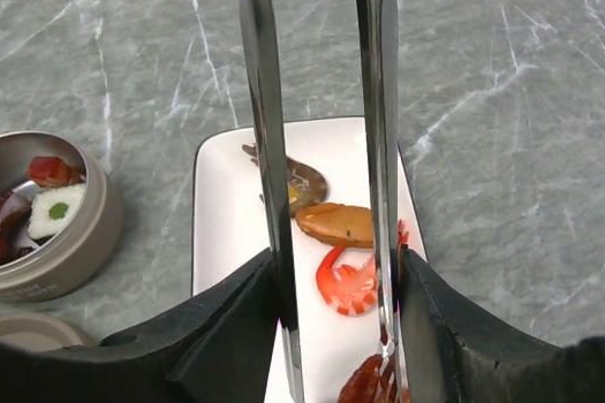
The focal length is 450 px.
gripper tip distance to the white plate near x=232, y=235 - 19 cm
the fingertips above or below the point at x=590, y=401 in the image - above
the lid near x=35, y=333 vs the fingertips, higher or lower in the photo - lower
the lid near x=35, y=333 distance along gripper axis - 4 cm
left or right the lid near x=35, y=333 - left
